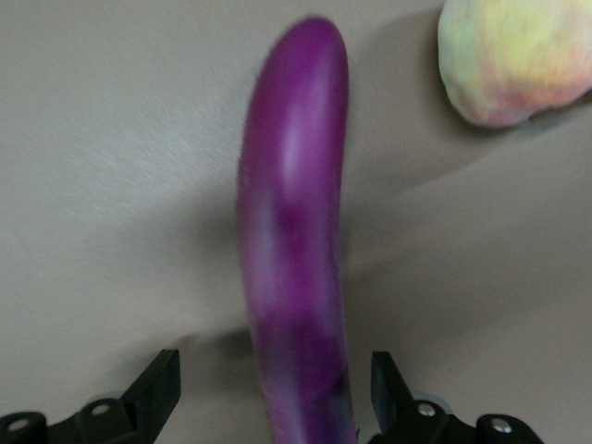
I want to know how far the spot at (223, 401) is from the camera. 16.4 cm
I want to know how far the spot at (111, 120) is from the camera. 14.6 cm
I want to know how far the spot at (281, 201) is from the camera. 12.2 cm
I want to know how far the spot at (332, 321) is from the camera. 13.4 cm
